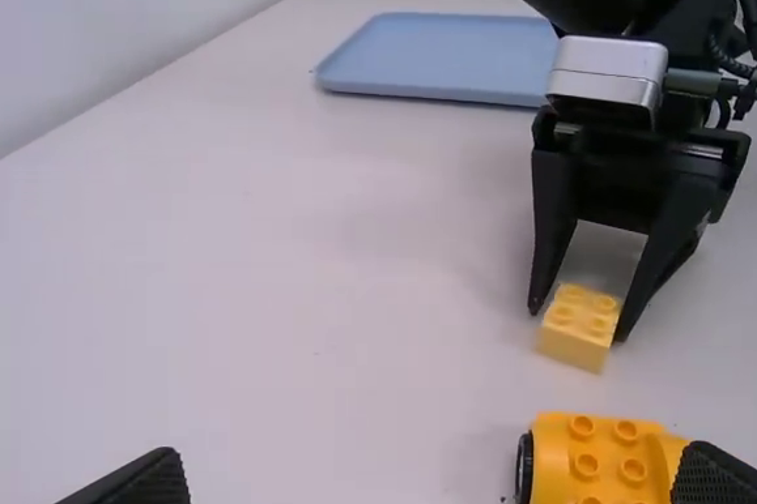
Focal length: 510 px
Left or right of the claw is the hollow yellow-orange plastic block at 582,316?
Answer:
right
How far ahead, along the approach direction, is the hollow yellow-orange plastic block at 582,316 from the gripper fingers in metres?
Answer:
0.137 meters
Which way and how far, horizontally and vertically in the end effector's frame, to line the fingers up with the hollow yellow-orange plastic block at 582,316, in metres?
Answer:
right by 0.070 meters, down by 0.044 meters
